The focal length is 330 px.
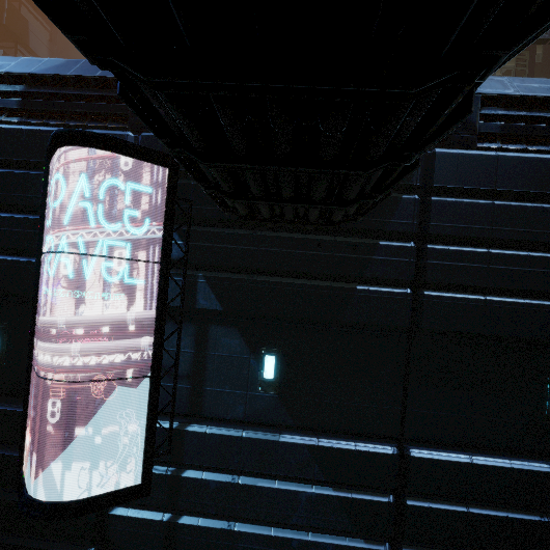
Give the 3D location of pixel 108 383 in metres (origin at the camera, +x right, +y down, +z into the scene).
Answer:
(-3.59, 2.34, 7.03)

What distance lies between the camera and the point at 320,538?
6.42 meters

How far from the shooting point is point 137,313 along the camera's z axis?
7.08 meters

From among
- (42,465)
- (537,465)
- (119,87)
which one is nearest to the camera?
(119,87)

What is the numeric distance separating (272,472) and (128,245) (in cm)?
561

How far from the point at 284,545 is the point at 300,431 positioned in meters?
2.19

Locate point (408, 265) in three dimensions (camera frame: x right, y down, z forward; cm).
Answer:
(263, -19, 658)

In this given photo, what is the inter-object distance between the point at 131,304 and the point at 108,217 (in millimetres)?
1978

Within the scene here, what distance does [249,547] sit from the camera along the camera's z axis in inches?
254

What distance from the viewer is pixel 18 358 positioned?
23.6 ft

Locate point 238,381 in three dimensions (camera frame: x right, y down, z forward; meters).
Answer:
(-0.78, 2.24, 6.87)

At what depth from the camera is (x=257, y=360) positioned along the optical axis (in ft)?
22.5

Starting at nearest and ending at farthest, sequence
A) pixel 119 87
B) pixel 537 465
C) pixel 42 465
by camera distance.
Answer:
pixel 119 87, pixel 537 465, pixel 42 465

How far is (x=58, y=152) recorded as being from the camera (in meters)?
6.16

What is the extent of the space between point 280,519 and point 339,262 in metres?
5.30

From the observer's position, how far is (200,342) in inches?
274

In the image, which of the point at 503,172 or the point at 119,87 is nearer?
the point at 119,87

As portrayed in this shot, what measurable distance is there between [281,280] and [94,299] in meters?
3.95

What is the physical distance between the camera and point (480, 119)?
24.1ft

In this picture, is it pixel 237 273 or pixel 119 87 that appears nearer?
pixel 119 87

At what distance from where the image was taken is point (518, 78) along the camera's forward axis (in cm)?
769

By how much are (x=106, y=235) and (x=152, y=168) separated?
1.69 metres
